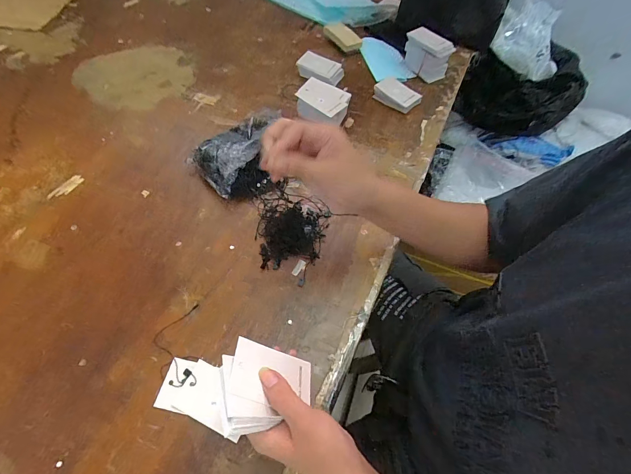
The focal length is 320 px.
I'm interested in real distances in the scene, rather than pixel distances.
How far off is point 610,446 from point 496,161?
39.88 inches

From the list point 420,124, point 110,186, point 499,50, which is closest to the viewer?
point 110,186

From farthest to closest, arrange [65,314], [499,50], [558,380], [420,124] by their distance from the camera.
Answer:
[499,50]
[420,124]
[65,314]
[558,380]

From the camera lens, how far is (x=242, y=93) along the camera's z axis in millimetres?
622

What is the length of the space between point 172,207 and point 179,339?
200 millimetres

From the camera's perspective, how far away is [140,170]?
19.92 inches

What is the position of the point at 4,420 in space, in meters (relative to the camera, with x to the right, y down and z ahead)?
(-0.316, 0.186, 0.323)

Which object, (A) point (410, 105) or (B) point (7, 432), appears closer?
(B) point (7, 432)

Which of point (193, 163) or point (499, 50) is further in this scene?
point (499, 50)

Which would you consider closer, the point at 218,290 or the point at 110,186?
the point at 218,290

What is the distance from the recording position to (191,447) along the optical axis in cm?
31.8

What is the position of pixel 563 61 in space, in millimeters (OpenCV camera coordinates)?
(813, -576, 1040)

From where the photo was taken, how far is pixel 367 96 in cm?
64.9

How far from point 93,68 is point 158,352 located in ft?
1.946

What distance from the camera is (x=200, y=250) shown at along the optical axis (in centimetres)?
43.9

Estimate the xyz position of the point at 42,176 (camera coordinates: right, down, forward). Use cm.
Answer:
(-41.8, -9.2, 48.6)

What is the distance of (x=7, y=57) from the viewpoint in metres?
0.640

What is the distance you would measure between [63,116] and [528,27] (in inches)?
50.08

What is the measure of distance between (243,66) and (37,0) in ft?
1.851

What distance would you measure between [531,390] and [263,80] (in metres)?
0.656

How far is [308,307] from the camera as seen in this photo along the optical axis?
1.323ft

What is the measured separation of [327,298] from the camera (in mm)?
412

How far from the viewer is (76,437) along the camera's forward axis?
31.9 cm
